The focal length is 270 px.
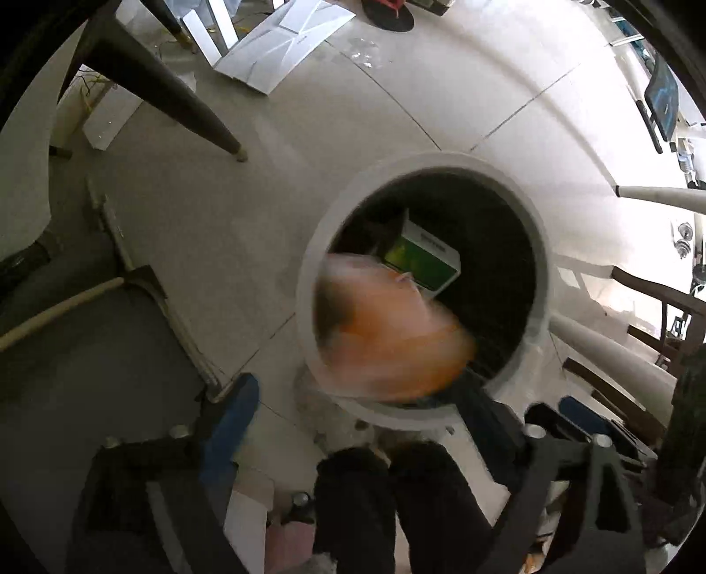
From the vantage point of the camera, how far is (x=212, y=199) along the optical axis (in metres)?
0.390

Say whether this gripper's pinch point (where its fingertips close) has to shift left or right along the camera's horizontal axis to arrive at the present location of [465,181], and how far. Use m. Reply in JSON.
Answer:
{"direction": "right", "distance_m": 0.097}

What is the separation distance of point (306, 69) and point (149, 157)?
1.069ft

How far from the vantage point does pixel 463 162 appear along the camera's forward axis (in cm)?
17.9

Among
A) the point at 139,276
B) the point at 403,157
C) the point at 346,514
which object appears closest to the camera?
the point at 403,157

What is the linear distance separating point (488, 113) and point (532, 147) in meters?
0.133

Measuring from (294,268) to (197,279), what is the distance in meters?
0.180

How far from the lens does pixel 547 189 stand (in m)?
0.467

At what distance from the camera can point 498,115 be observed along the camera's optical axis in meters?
0.407

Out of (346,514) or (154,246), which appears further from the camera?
(154,246)

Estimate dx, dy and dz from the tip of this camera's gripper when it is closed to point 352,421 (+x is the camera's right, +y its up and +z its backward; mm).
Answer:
(-3, -182, -322)

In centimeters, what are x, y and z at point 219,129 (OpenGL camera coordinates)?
(-15.0, 19.0, -23.1)

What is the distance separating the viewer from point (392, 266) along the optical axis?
31.0 centimetres

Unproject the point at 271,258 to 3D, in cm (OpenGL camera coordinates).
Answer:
(-13.9, 6.9, -43.6)

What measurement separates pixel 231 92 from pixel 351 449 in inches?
26.55

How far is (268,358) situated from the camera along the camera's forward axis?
1.591 feet

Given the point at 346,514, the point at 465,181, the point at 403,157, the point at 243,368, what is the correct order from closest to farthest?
1. the point at 403,157
2. the point at 465,181
3. the point at 346,514
4. the point at 243,368

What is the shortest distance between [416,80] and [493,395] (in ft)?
1.721

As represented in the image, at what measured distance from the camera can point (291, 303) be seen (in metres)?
0.461

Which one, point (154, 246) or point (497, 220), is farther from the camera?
point (154, 246)

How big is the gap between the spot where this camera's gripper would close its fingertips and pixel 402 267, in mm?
200

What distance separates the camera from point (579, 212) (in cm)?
49.5

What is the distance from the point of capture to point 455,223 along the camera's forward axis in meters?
0.302

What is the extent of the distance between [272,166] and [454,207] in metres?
0.295

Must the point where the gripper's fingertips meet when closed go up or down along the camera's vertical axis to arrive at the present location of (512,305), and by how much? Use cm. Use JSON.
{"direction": "up", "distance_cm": 2.9}

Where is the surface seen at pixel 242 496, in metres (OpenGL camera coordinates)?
(-0.257, -0.448, -0.463)

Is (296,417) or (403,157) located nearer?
(403,157)
